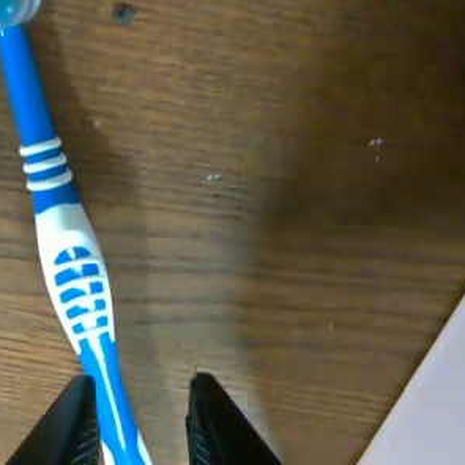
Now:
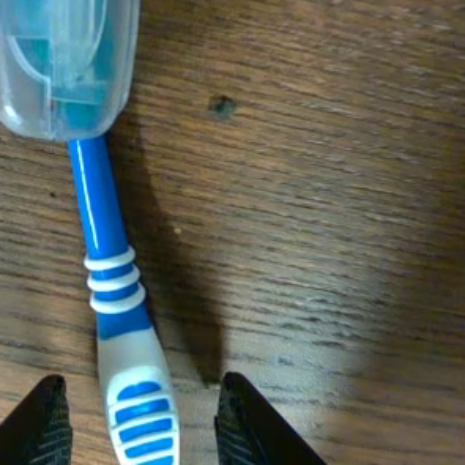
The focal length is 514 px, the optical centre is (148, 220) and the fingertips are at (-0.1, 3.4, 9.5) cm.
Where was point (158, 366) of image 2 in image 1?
[87, 235]
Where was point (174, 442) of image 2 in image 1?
[106, 303]
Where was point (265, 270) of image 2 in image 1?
[172, 154]
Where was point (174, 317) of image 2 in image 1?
[101, 201]
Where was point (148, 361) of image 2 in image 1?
[79, 230]
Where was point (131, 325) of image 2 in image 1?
[61, 199]
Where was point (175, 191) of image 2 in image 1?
[92, 89]
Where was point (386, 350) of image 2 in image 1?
[278, 220]
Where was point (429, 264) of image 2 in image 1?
[303, 141]
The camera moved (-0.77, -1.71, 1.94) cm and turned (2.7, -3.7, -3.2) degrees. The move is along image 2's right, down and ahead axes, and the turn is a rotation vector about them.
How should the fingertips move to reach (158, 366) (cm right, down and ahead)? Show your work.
Match in image 1: (87, 235)
Lens distortion: small
With the camera's turn undone = (87, 235) rotated by (-2.7, 3.7, 3.2) degrees = (119, 257)
Disparity in y = 257 − 366 = -109 px
Pixels from centre = 257 − 220 = 37 px
Depth = (focal length × move down − pixels from centre × move ahead) ÷ disparity = (514 × (-1.71) − 37 × 1.94) ÷ (-109) = (-878.94 − 71.78) ÷ (-109) = -950.72 ÷ (-109) = 8.7 cm
Right of the camera = (x − centre x) × depth ÷ focal length = (158 − 148) × 8.7 ÷ 514 = 0.2 cm
Down from the camera = (y − centre y) × depth ÷ focal length = (366 − 220) × 8.7 ÷ 514 = 2.5 cm
Offset = (right, down, depth) − fingertips = (0.2, 2.5, 8.7) − (-0.1, 3.4, 9.5) = (0.3, -0.9, -0.8) cm
Would closing now pinch that exact spot? maybe
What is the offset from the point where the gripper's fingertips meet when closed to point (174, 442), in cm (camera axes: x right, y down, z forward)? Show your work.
Match in image 1: (106, 303)
Lens distortion: small
With the camera's turn undone = (106, 303) rotated by (-2.7, 3.7, 3.2) degrees = (134, 326)
Disparity in y = 326 − 442 = -116 px
Pixels from centre = 326 − 220 = 106 px
Depth = (focal length × move down − pixels from centre × move ahead) ÷ disparity = (514 × (-1.71) − 106 × 1.94) ÷ (-116) = (-878.94 − 205.64) ÷ (-116) = -1084.58 ÷ (-116) = 9.3 cm
Right of the camera = (x − centre x) × depth ÷ focal length = (174 − 148) × 9.3 ÷ 514 = 0.5 cm
Down from the camera = (y − centre y) × depth ÷ focal length = (442 − 220) × 9.3 ÷ 514 = 4.0 cm
Offset = (right, down, depth) − fingertips = (0.5, 4.0, 9.3) − (-0.1, 3.4, 9.5) = (0.6, 0.6, -0.2) cm
Would closing now pinch that exact spot? yes
